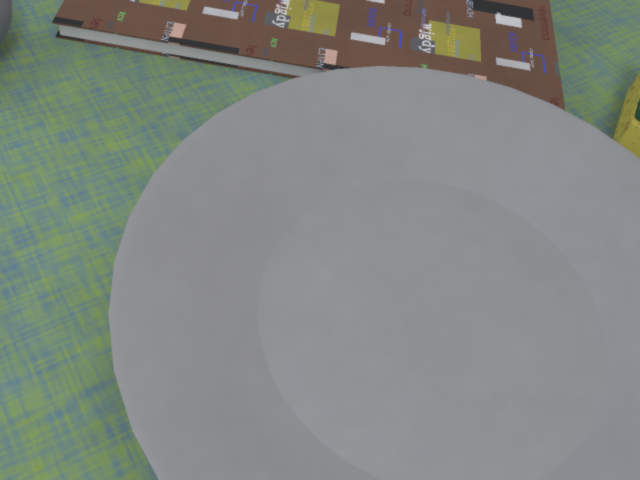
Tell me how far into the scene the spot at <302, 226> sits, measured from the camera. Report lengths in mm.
280 mm
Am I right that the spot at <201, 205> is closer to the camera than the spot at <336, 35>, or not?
yes
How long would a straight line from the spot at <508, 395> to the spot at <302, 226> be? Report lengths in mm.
102 mm
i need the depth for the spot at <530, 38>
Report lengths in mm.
364 mm
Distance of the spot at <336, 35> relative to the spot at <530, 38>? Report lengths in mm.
104 mm
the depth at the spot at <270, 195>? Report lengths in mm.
281 mm
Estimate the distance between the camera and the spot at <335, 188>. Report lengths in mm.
293 mm
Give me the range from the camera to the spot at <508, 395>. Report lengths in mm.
247 mm
